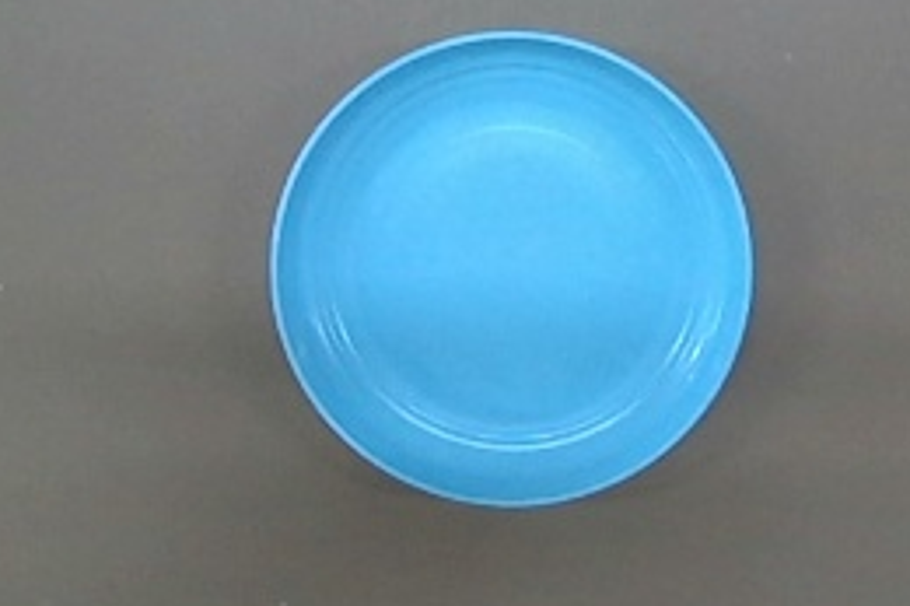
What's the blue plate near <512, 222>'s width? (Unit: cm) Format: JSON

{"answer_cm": 19.5}

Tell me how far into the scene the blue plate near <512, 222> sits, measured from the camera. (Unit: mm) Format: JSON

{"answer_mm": 573}

